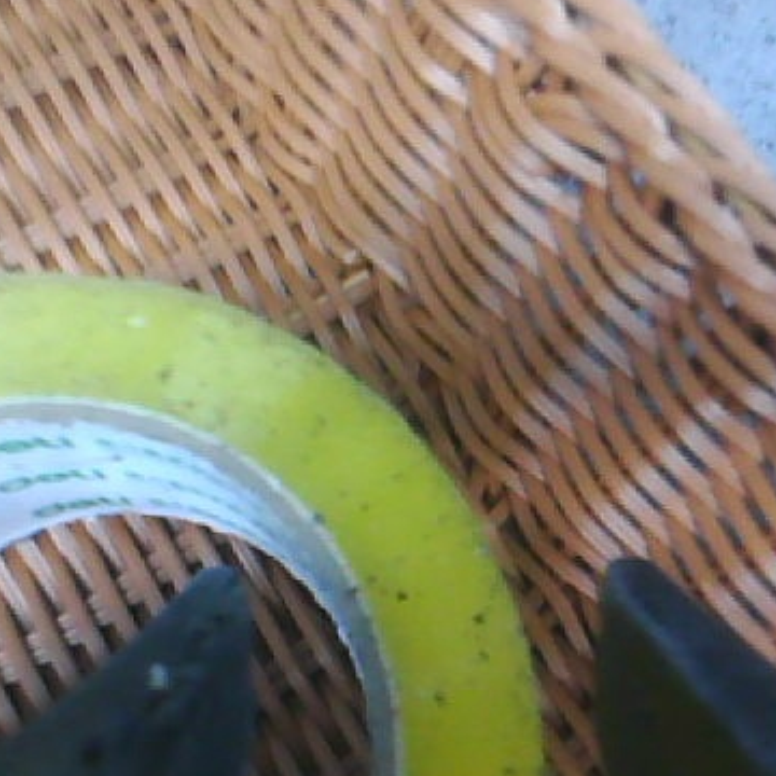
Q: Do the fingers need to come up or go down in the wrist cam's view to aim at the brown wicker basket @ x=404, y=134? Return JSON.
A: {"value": "up"}
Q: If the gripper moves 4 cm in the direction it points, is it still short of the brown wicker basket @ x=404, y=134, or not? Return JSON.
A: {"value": true}
